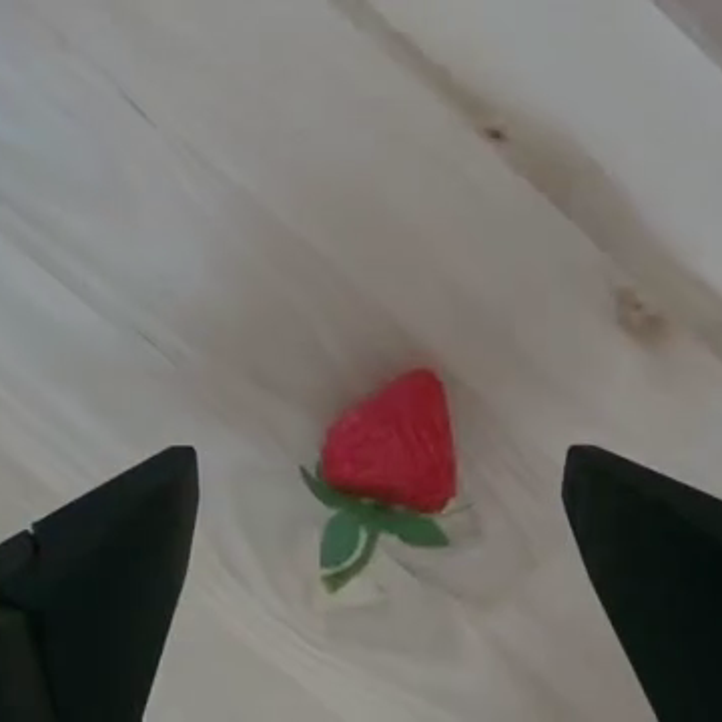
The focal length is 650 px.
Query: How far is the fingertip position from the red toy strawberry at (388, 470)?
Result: roughly 3 cm
